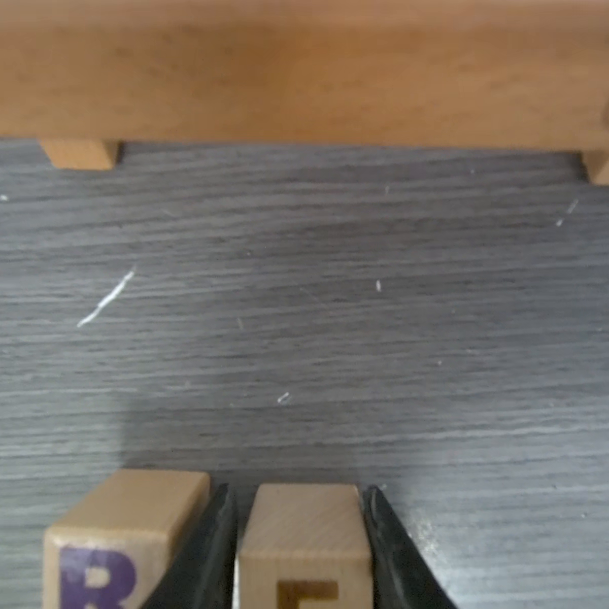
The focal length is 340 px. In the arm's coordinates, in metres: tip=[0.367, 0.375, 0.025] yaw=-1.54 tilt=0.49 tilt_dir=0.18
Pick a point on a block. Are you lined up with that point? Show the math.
Block: pixel (306, 554)
Going straight down, the gripper lands at: (315, 501)
Gap right in the picture ≈ -0.001 m
Gap up in the picture ≈ 0.000 m
Picture right, in the arm's axes = (cos(yaw), sin(yaw)) = (cos(-1.54), sin(-1.54)) = (0.031, -1.000)
Picture up, in the arm's axes = (-sin(yaw), cos(yaw)) = (1.000, 0.031)
Move = gap right × picture right + gap up × picture up = -0.001 × (0.031, -1.000) + 0.000 × (1.000, 0.031) = (0.000, 0.001) m
Goal = tip + move = (0.367, 0.375) + (0.000, 0.001) = (0.367, 0.376) m
Length of the move = √(0.000² + 0.001²) = 0.001 m
Lined up (within 0.02 m)? 0.001 < 0.02, so yes
